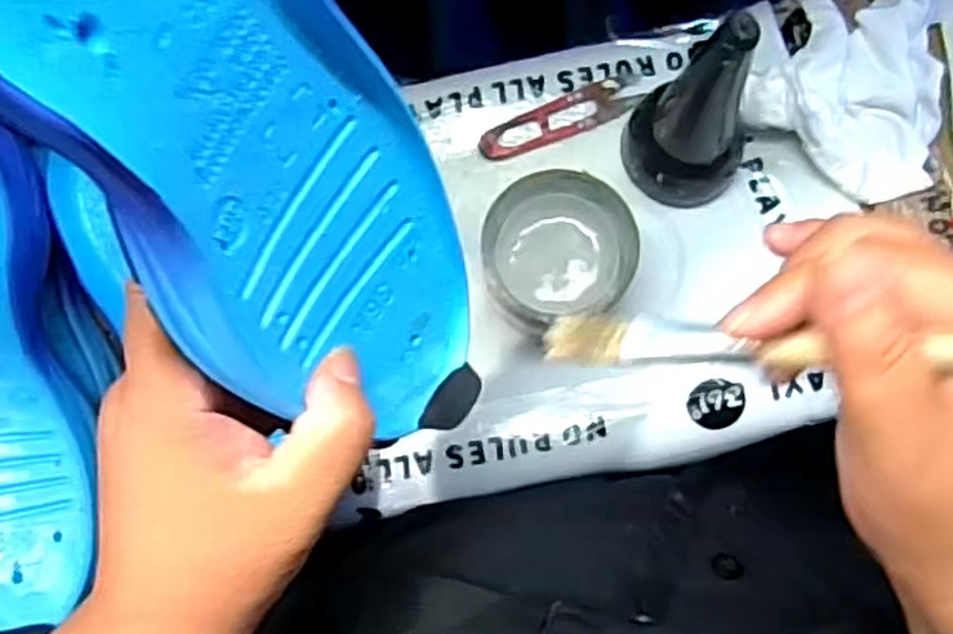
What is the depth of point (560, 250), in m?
0.438
